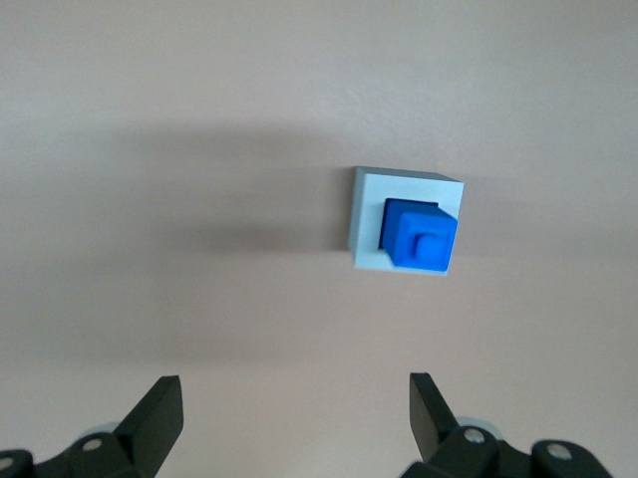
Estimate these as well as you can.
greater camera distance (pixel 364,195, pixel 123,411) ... Pixel 123,411.
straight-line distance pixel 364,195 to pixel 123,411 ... 42.9 cm.
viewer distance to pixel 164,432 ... 12.6 cm.
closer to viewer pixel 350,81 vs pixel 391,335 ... Pixel 350,81.
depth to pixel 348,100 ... 39.9 cm.
